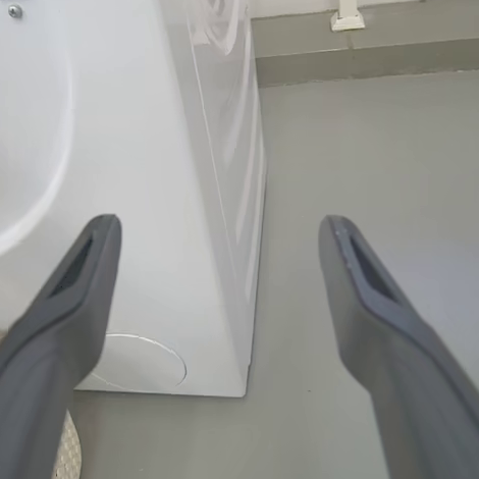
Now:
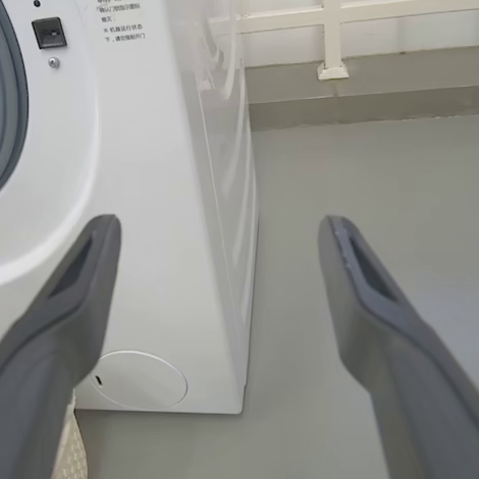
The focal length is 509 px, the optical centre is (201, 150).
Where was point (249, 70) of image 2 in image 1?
[255, 21]
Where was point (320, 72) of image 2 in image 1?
[334, 23]
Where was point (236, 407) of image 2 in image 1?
[239, 390]
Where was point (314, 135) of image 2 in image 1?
[327, 91]
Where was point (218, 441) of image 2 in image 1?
[221, 424]
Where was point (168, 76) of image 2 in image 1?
[151, 26]
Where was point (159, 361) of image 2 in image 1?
[156, 343]
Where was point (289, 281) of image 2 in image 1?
[299, 250]
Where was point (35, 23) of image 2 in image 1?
out of view
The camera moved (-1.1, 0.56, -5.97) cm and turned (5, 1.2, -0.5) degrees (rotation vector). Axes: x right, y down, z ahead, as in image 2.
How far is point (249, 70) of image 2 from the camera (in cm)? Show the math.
In image 1: (255, 21)
Lens distortion: small
Corrected for the turn = (255, 21) rotated by (-5, -1.2, 0.5) degrees = (244, 68)
Shift in x = 244 - 249 = -5 px, too small to triangulate
Depth ≈ 129.1 cm
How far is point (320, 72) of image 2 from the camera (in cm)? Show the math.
In image 1: (334, 23)
Lens distortion: small
Corrected for the turn = (334, 23) rotated by (-5, -1.2, 0.5) degrees = (321, 71)
Shift in x = 321 - 320 = 1 px, too small to triangulate
Depth ≈ 120.1 cm
